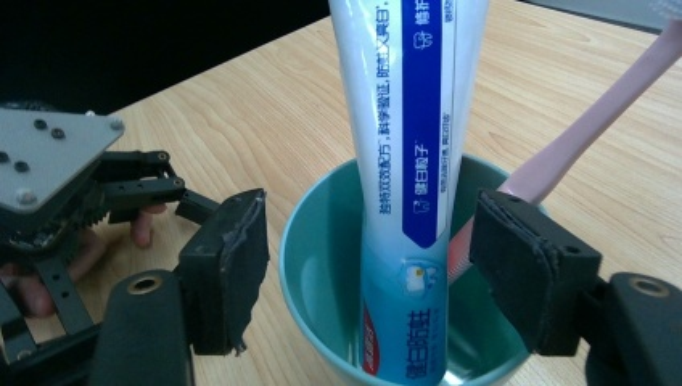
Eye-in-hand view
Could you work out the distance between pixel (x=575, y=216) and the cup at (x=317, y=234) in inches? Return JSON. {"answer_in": 6.8}
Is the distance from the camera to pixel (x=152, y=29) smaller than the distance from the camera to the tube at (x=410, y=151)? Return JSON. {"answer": false}
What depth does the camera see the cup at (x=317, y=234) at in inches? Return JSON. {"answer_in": 5.6}
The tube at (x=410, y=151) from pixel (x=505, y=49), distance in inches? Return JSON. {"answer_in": 12.7}
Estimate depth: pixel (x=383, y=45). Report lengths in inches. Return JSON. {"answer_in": 3.8}
